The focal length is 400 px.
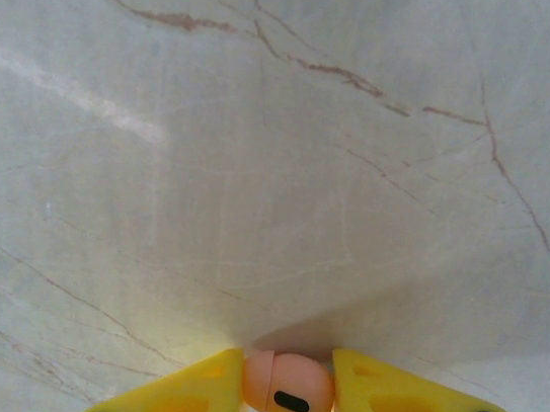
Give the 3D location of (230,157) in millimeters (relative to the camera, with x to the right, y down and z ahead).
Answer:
(-7, -8, 64)

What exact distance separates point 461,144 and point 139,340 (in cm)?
7.9

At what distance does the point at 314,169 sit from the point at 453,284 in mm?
38

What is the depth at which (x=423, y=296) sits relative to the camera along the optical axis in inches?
3.11

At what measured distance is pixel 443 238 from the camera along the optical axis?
0.232 ft

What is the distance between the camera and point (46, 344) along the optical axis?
94 millimetres

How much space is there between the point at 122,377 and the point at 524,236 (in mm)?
97

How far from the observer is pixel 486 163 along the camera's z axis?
0.204 ft

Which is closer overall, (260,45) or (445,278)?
(260,45)

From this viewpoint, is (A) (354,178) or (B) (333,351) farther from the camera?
(B) (333,351)

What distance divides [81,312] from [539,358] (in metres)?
0.104

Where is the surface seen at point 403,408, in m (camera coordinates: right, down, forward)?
(0.023, 0.036, 0.069)

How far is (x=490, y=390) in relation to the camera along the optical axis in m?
0.097

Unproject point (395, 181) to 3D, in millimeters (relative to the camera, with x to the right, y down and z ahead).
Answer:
(20, -4, 65)

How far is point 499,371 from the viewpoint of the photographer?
9.2 centimetres

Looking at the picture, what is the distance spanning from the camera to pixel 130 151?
0.211ft

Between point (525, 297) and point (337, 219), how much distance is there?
0.043 m

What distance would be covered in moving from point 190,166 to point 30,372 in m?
0.078

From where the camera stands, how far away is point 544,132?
0.193 feet

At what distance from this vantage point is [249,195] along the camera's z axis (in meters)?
0.068
